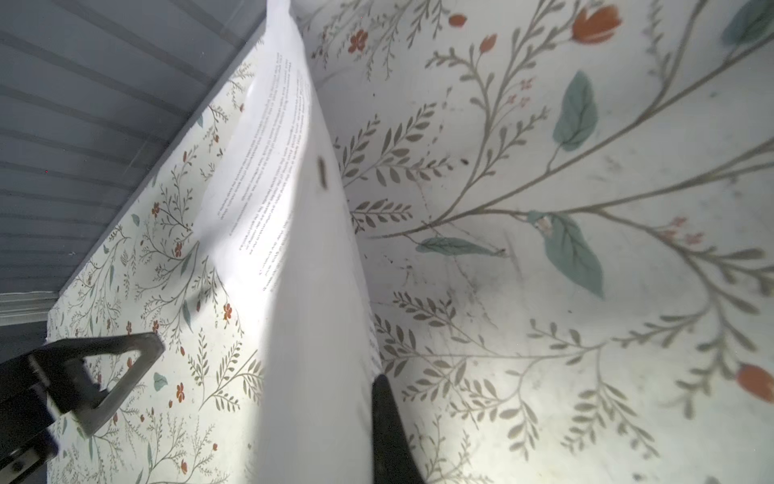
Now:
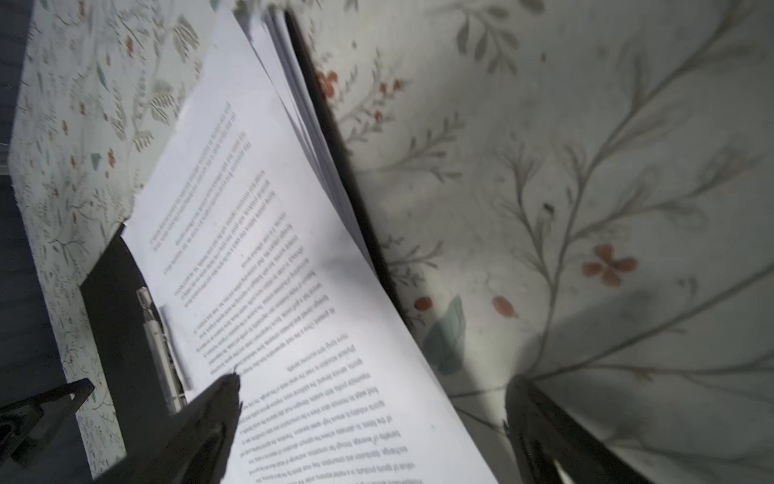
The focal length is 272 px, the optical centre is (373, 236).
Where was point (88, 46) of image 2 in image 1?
[177, 281]
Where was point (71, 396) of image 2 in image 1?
out of view
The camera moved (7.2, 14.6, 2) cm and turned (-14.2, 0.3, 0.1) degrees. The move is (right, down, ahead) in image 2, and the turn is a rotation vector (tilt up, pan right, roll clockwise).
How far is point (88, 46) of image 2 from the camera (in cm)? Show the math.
Same point in image 1: (177, 281)
Lens distortion: small, but non-square pixels can throw off triangulation
Estimated depth ~ 26.2 cm
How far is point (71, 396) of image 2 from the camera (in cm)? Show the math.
Same point in image 1: out of view, so can't triangulate
Estimated depth ~ 28.8 cm
